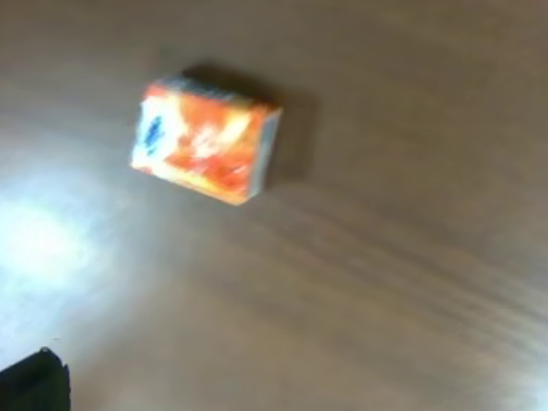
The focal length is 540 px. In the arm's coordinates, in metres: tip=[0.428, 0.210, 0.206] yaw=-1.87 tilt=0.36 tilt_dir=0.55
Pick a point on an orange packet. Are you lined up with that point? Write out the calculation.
Orange packet: at (203, 129)
Spot straight below the gripper: (428, 177)
Gap right in the picture ≈ -0.122 m
Gap up in the picture ≈ 0.025 m
Picture right, in the arm's axes = (cos(yaw), sin(yaw)) = (cos(-1.87), sin(-1.87)) = (-0.295, -0.956)
Picture up, in the arm's axes = (-sin(yaw), cos(yaw)) = (0.956, -0.295)
Move = gap right × picture right + gap up × picture up = -0.122 × (-0.295, -0.956) + 0.025 × (0.956, -0.295) = (0.060, 0.109) m
Goal = tip + move = (0.428, 0.210) + (0.060, 0.109) = (0.488, 0.319) m
Length of the move = √(0.060² + 0.109²) = 0.124 m
Lined up (within 0.02 m)? 0.124 ≥ 0.02, so no
